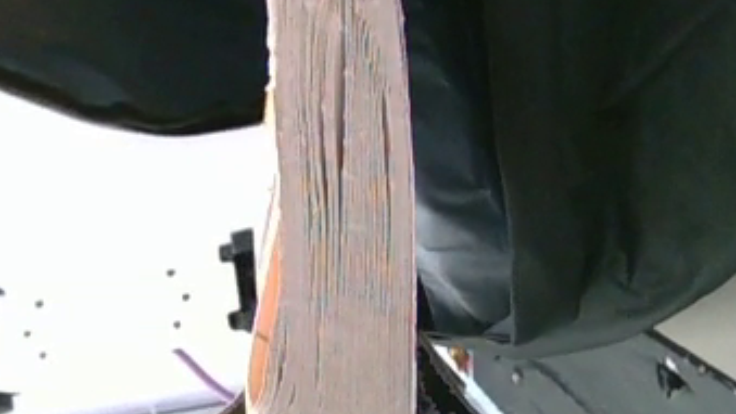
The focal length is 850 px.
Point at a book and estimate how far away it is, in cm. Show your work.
Position in the image: (331, 378)
Endpoints: (258, 297), (415, 296)
Apparent size = sqrt((415 - 258)**2 + (297 - 296)**2) = 157 px
True size ~ 1.8 cm
Depth = focal length * true size / apparent size = 850 * 1.8 / 157 = 9.7 cm
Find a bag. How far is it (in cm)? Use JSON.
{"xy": [630, 48], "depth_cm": 26.3}
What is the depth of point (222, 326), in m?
0.581
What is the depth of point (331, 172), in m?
0.102
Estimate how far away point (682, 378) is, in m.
0.364
